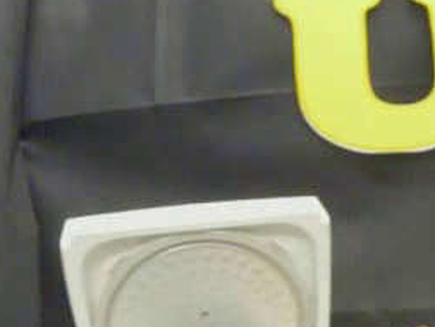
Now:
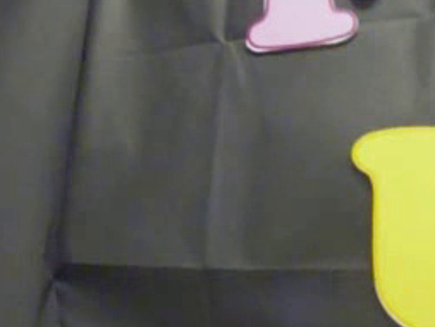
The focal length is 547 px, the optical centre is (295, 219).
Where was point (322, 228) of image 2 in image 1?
[252, 64]
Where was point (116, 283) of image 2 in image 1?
[76, 136]
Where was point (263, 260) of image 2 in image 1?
[203, 99]
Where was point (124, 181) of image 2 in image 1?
[78, 49]
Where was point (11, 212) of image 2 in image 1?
out of view
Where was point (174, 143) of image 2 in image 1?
[121, 13]
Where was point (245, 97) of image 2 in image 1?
out of view
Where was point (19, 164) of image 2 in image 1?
out of view
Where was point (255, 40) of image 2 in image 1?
out of view
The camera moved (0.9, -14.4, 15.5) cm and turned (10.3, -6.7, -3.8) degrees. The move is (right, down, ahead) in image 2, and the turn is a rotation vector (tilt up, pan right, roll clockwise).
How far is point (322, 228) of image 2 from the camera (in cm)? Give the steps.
Same point in image 1: (252, 64)
Lens distortion: too large to triangulate
Estimated depth ≈ 80.0 cm
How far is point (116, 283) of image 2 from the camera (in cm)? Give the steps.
Same point in image 1: (76, 136)
Lens distortion: too large to triangulate
Estimated depth ≈ 88.7 cm
